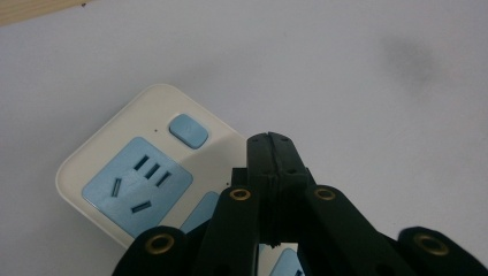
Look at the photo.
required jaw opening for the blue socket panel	1.3 inches
